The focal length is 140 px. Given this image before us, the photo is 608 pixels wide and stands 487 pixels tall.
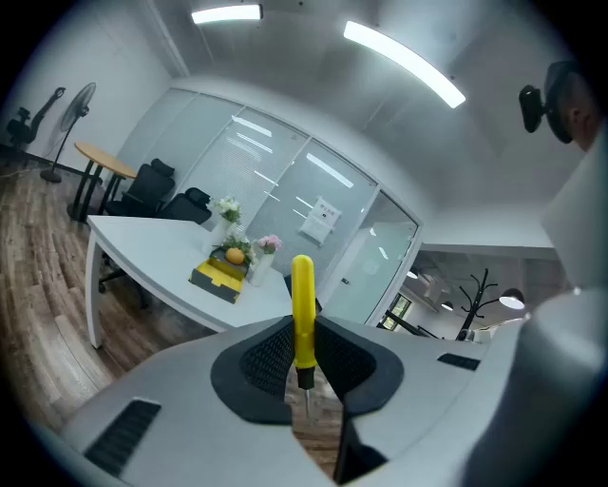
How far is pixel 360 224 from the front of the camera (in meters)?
1.737

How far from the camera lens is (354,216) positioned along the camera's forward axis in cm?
175.7

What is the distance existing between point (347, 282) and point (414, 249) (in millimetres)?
1165

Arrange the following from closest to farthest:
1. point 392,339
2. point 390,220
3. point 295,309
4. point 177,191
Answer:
point 392,339, point 295,309, point 177,191, point 390,220

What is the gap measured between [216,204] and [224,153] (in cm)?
143.9

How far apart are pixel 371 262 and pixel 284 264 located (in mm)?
1329

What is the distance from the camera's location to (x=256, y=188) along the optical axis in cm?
161.4

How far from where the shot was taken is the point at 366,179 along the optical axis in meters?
1.771

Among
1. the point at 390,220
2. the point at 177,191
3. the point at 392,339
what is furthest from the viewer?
the point at 390,220

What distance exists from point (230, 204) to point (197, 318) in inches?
21.23

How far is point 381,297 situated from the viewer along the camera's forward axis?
6.056 feet

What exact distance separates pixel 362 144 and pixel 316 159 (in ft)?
2.598

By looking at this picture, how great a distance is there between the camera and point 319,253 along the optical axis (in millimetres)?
1723

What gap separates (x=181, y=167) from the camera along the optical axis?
1.493m

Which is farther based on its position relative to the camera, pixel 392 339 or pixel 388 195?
pixel 388 195

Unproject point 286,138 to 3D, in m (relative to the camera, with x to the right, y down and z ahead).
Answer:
(-0.229, -1.435, 1.651)

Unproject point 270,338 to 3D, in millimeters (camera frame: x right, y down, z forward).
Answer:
(-20, 54, 75)

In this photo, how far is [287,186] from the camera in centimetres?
165.5

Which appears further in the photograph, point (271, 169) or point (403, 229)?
point (403, 229)

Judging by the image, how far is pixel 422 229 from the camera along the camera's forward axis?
187.4cm

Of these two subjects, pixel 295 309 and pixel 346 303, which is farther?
pixel 346 303

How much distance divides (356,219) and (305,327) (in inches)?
72.33

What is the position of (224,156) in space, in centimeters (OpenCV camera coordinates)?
(-102.9, -116.5, 155.9)
